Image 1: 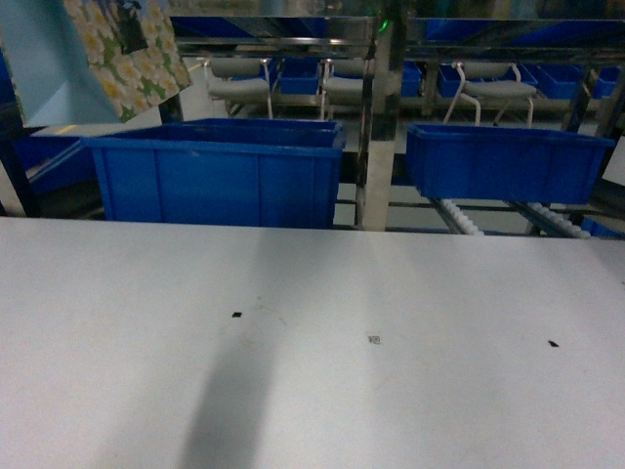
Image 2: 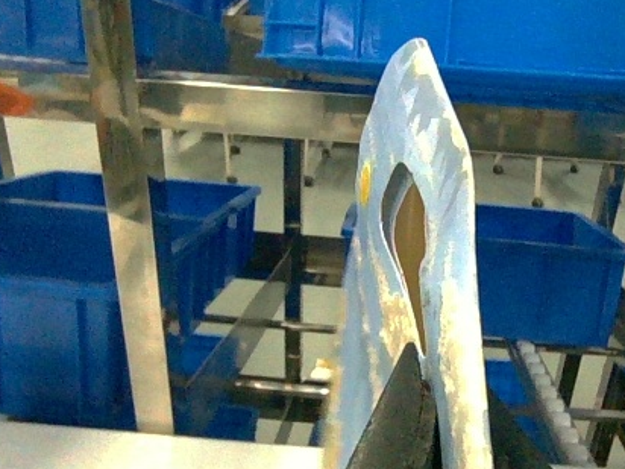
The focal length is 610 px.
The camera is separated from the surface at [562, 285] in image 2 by 37 inches.
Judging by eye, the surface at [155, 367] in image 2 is 23 inches from the camera.
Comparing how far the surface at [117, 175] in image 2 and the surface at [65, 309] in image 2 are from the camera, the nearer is the surface at [117, 175] in image 2.
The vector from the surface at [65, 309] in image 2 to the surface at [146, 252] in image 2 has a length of 7 inches.
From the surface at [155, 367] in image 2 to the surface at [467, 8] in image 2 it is 16 inches.
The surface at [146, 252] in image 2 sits 21 inches from the camera.
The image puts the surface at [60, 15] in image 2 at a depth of 30 inches.
